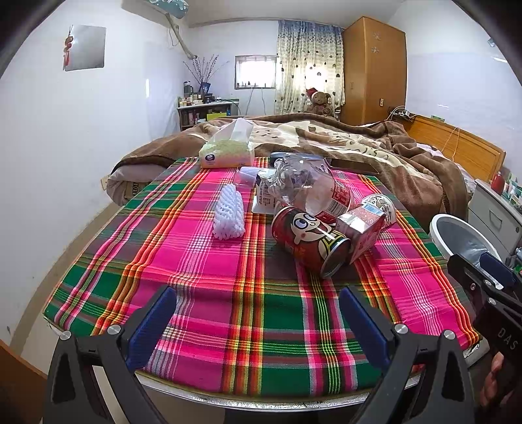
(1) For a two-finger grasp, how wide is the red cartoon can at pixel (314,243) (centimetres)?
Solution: 4.7 centimetres
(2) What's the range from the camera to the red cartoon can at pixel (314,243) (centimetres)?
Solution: 19.4 centimetres
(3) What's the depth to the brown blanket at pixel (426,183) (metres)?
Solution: 0.663 metres
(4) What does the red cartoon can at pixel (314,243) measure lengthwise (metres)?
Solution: 0.095 metres
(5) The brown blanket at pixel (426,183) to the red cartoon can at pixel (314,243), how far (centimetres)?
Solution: 88.5 centimetres
